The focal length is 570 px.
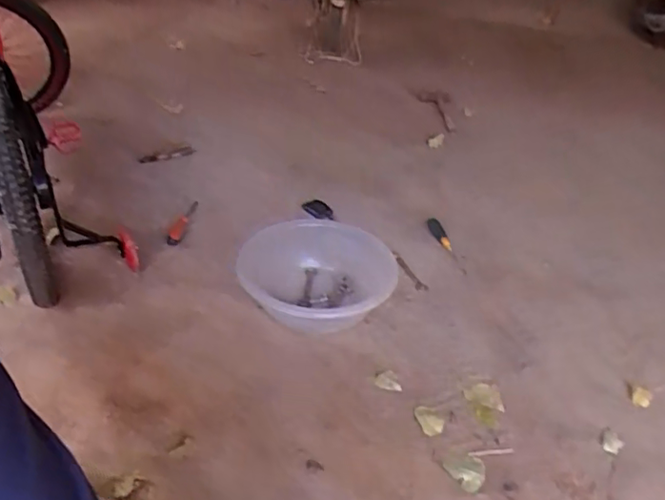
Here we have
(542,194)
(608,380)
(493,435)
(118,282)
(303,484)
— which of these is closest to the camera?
(303,484)

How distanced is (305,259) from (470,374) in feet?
1.519

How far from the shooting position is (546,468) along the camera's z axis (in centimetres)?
99.0

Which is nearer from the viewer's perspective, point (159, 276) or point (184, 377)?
point (184, 377)

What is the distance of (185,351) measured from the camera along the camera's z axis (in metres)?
1.177

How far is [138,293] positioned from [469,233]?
83.3 centimetres

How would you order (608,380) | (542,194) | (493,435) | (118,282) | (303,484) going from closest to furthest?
(303,484), (493,435), (608,380), (118,282), (542,194)

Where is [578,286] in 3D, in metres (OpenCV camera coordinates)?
(0.586, 0.088, 1.379)

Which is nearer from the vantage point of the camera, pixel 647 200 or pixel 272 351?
pixel 272 351

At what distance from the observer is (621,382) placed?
45.65 inches

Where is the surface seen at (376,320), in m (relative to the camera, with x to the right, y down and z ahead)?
(0.097, 0.154, 1.258)

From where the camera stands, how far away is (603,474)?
97.8cm

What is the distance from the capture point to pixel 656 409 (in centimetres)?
109.5

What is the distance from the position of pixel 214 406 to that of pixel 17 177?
0.532 metres

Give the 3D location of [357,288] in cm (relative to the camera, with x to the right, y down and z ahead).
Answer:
(5.8, 9.0, 132.3)

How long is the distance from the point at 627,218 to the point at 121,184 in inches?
56.54

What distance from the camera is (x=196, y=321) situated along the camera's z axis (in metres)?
1.237

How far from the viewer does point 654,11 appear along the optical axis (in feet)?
7.989

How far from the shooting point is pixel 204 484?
0.933 metres

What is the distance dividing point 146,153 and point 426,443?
1299 millimetres

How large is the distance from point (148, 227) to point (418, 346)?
80.1cm

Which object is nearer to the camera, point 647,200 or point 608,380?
point 608,380

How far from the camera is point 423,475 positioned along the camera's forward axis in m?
0.961
